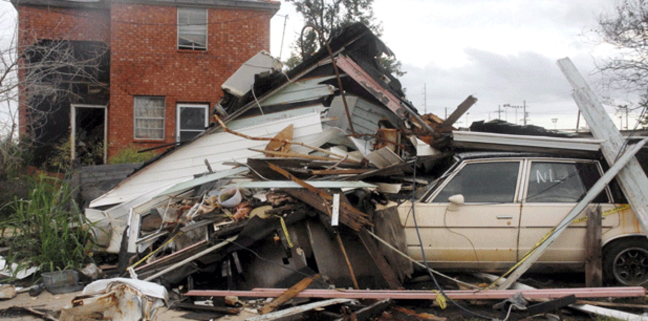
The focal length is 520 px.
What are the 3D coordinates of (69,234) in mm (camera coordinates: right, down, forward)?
(-3256, 949, 6648)

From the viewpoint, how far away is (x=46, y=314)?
510 cm

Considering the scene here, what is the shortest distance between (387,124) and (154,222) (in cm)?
403

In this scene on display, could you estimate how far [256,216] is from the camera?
5555mm

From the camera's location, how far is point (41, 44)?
15305 mm

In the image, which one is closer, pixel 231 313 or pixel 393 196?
pixel 231 313

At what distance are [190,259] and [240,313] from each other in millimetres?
989

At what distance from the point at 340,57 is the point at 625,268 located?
5.34 metres

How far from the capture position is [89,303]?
14.7ft

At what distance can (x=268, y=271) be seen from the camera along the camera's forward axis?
18.4 feet

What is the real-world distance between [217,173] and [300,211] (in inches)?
95.6

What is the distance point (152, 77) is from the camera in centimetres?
1584

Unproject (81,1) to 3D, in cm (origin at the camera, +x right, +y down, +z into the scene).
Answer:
(-739, -485, 1578)

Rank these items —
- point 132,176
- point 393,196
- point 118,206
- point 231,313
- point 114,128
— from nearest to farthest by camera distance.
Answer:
point 231,313 → point 393,196 → point 118,206 → point 132,176 → point 114,128

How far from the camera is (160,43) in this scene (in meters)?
15.9

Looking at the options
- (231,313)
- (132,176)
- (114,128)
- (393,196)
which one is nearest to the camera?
(231,313)

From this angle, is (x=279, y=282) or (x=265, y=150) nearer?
(x=279, y=282)

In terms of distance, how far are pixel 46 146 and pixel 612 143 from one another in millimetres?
16328

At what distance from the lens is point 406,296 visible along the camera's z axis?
16.3 ft

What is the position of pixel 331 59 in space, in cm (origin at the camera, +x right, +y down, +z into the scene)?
(13, -170, 872)

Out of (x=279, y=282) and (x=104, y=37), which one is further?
(x=104, y=37)

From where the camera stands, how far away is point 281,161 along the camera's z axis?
6.54 meters

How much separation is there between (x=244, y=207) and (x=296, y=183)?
777mm
